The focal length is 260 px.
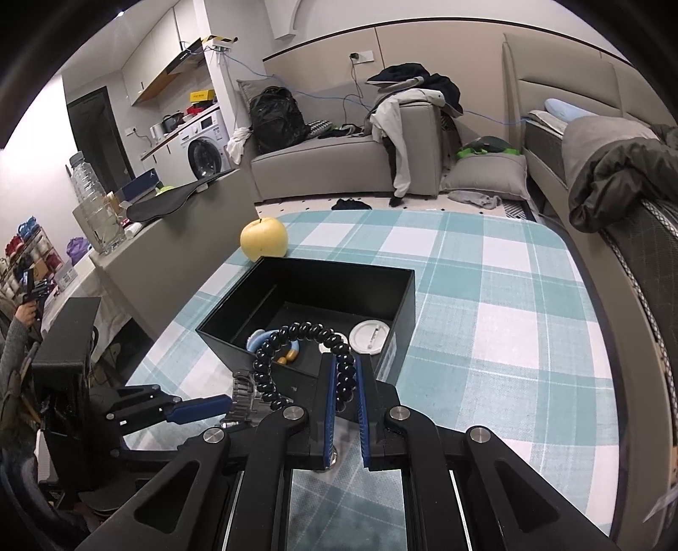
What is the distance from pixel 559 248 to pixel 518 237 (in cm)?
7.3

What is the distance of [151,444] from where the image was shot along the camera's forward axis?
19.3 cm

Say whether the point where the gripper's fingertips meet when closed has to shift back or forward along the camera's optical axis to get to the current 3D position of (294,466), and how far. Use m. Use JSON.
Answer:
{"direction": "back", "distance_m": 0.063}

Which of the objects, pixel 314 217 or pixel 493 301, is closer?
pixel 493 301

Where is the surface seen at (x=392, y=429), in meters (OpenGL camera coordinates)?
(0.014, -0.043, -0.073)

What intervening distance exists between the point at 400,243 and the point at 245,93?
1904 mm

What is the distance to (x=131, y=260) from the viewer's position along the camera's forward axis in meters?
0.319

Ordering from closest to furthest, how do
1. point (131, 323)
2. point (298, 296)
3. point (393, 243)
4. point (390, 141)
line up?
point (298, 296) < point (393, 243) < point (131, 323) < point (390, 141)

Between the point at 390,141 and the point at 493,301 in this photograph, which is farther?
the point at 390,141

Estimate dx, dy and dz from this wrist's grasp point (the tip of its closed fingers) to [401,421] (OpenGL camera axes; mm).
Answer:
(16, -3, 56)

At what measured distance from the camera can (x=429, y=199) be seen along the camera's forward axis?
1.251m

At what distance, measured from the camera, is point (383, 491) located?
0.149 m

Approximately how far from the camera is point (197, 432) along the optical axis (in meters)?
0.205

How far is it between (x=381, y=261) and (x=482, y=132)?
5.546 ft

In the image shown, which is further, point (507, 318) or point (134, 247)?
point (134, 247)

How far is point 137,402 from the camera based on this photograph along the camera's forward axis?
150 mm

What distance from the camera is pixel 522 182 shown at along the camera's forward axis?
1.004m

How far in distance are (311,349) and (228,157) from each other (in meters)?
1.720

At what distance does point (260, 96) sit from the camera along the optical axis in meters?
1.202

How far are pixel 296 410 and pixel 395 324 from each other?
11.2 cm

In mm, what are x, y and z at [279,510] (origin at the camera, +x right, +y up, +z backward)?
(-16, -50, -43)

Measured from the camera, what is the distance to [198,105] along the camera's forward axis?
1.513 metres

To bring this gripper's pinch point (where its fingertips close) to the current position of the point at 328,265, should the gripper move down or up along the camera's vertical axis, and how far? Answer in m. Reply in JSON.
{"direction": "up", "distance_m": 0.063}

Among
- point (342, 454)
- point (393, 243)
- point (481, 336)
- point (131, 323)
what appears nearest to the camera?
point (342, 454)

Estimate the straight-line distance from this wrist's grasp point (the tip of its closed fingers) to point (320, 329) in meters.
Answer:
0.023

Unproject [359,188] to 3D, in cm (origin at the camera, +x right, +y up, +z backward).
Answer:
(6.9, 57.2, -133.9)

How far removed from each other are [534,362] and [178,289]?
540mm
